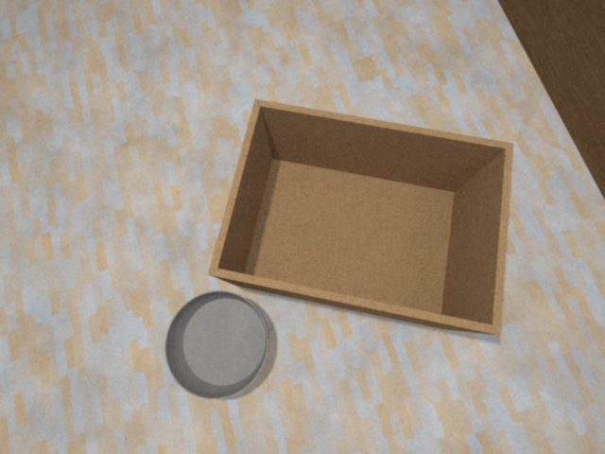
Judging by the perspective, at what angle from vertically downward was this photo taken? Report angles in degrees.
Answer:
14
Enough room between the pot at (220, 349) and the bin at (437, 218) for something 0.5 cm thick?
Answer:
Yes.
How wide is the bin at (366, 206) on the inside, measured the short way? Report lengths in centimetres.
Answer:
16.2
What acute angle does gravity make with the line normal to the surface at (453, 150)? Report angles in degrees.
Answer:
90
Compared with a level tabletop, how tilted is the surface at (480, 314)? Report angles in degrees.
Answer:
90
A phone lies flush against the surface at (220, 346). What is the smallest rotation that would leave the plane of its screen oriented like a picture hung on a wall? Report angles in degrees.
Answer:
90
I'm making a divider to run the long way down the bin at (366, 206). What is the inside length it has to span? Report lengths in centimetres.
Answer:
23.6
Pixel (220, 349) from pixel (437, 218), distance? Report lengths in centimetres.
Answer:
30.3
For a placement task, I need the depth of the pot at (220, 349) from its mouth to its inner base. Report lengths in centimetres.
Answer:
3.6
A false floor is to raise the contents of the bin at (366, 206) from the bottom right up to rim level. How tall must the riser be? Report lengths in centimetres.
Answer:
12.1
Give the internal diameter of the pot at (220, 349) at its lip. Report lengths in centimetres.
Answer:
10.7
